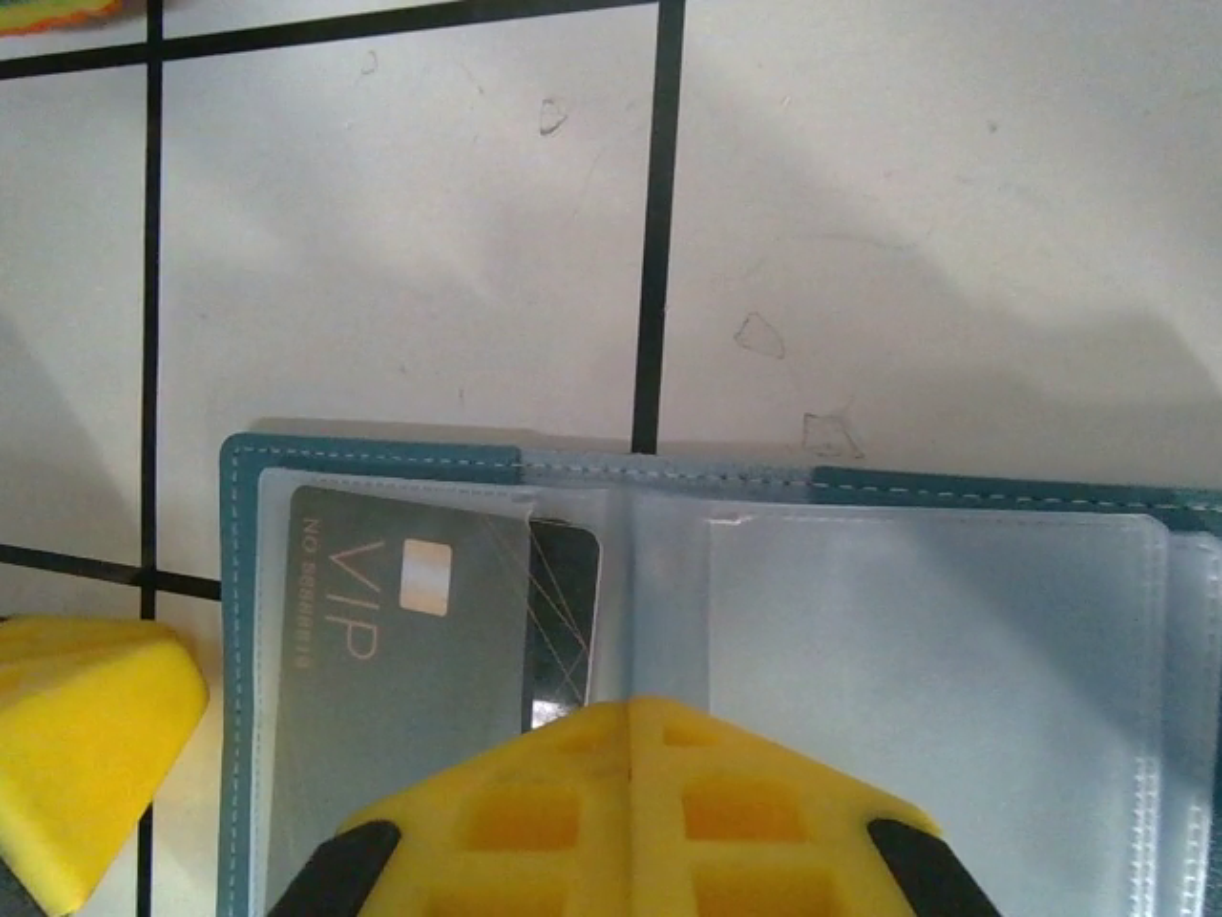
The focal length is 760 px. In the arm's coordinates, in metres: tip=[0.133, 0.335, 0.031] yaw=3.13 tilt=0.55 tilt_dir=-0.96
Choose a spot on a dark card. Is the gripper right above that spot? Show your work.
Dark card: pixel (564, 602)
Going straight down, the gripper lands at: (657, 711)
Gap right in the picture ≈ -0.013 m
Gap up in the picture ≈ 0.014 m
Picture right, in the arm's axes = (cos(yaw), sin(yaw)) = (cos(3.13), sin(3.13)) = (-1.000, 0.012)
Picture up, in the arm's axes = (-sin(yaw), cos(yaw)) = (-0.012, -1.000)
Move = gap right · picture right + gap up · picture up = -0.013 · (-1.000, 0.012) + 0.014 · (-0.012, -1.000) = (0.013, -0.014) m
Target = tip + move = (0.133, 0.335) + (0.013, -0.014) = (0.146, 0.321) m
Distance to move = √(0.013² + (-0.014)²) = 0.019 m
Lined up (within 0.02 m)? 0.019 < 0.02, so yes
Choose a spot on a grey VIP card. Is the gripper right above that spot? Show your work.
Grey VIP card: pixel (384, 633)
Going straight down, the gripper lands at: (657, 711)
Gap right in the picture ≈ -0.044 m
Gap up in the picture ≈ 0.007 m
Picture right, in the arm's axes = (cos(yaw), sin(yaw)) = (cos(3.13), sin(3.13)) = (-1.000, 0.012)
Picture up, in the arm's axes = (-sin(yaw), cos(yaw)) = (-0.012, -1.000)
Move = gap right · picture right + gap up · picture up = -0.044 · (-1.000, 0.012) + 0.007 · (-0.012, -1.000) = (0.044, -0.008) m
Target = tip + move = (0.133, 0.335) + (0.044, -0.008) = (0.177, 0.327) m
Distance to move = √(0.044² + (-0.008)²) = 0.045 m
Lined up (within 0.02 m)? 0.045 ≥ 0.02, so no
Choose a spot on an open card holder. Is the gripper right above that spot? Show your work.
Open card holder: pixel (936, 652)
Going straight down, the gripper lands at: (657, 711)
Gap right in the picture ≈ 0.037 m
Gap up in the picture ≈ 0.010 m
Picture right, in the arm's axes = (cos(yaw), sin(yaw)) = (cos(3.13), sin(3.13)) = (-1.000, 0.012)
Picture up, in the arm's axes = (-sin(yaw), cos(yaw)) = (-0.012, -1.000)
Move = gap right · picture right + gap up · picture up = 0.037 · (-1.000, 0.012) + 0.010 · (-0.012, -1.000) = (-0.037, -0.010) m
Target = tip + move = (0.133, 0.335) + (-0.037, -0.010) = (0.096, 0.325) m
Distance to move = √((-0.037)² + (-0.010)²) = 0.038 m
Lined up (within 0.02 m)? 0.038 ≥ 0.02, so no
